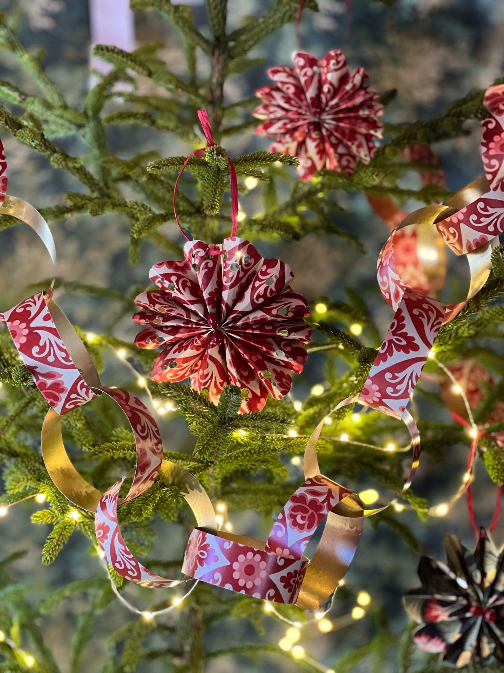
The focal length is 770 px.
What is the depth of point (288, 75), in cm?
54.6
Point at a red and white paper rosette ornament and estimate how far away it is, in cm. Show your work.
Location: (226, 319)
Opposite edges: (199, 113), (266, 398)
Size in the image = √((266 − 199)² + (398 − 113)²) = 293 px
Real size ≈ 16.8 cm
Distance from the camera = focal length × real size ÷ size in the image = 770 × 16.8 ÷ 293 = 44.2 cm
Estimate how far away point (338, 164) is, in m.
0.54
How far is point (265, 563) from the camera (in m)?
0.41
